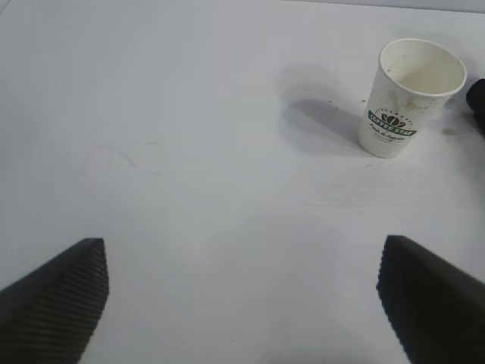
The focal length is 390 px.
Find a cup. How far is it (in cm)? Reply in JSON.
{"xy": [418, 75], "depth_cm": 45.0}
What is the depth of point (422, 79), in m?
0.450
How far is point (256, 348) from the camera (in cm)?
33.7
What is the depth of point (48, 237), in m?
0.387
